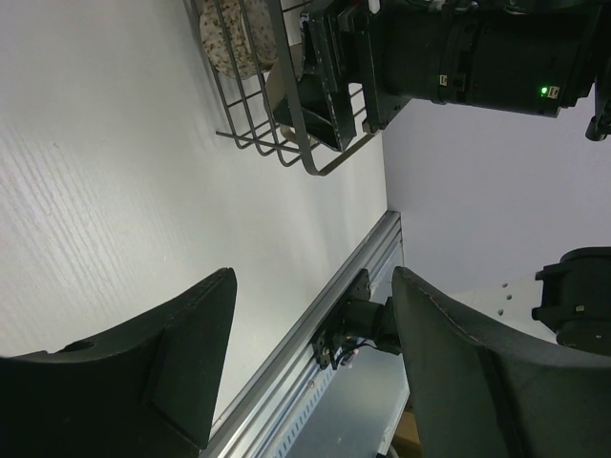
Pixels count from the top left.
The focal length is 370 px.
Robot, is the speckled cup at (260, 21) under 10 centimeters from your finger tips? No.
